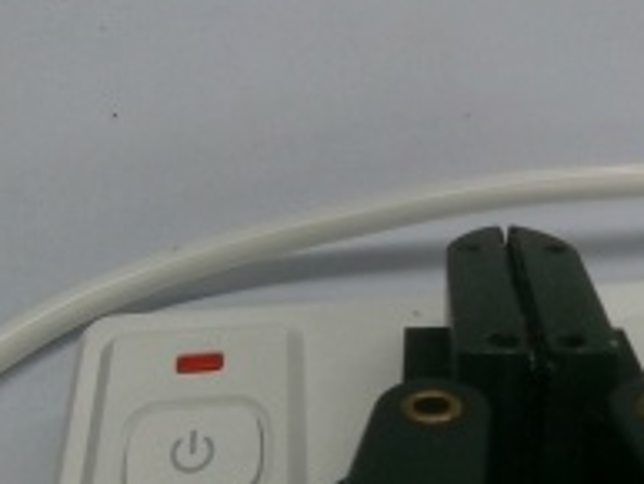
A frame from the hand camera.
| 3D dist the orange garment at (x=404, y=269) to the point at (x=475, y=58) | No orange garment in this image. |
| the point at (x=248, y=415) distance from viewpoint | 4 inches. |
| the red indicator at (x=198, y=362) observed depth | 4 inches. |
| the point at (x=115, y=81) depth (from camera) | 7 inches. |
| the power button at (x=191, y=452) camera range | 4 inches. |
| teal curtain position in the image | No teal curtain visible. |
